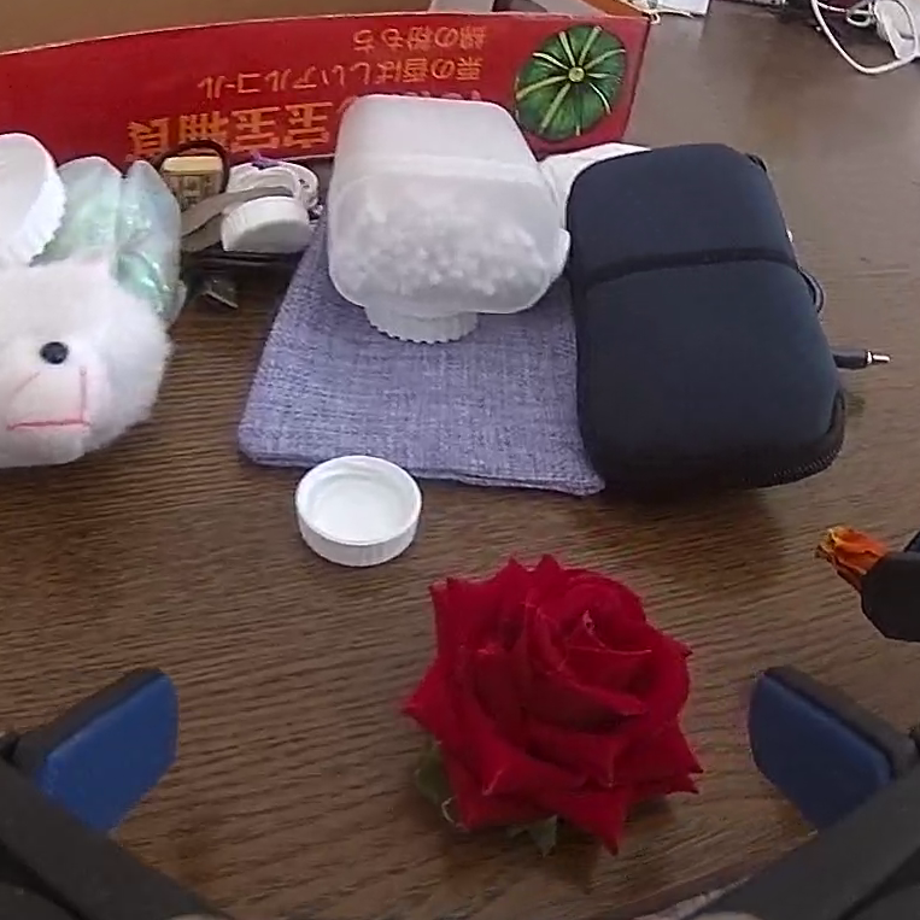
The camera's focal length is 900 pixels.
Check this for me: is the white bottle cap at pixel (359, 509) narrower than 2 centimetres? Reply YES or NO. NO
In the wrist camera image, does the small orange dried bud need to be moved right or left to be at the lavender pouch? left
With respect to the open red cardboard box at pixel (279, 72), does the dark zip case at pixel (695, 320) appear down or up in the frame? down
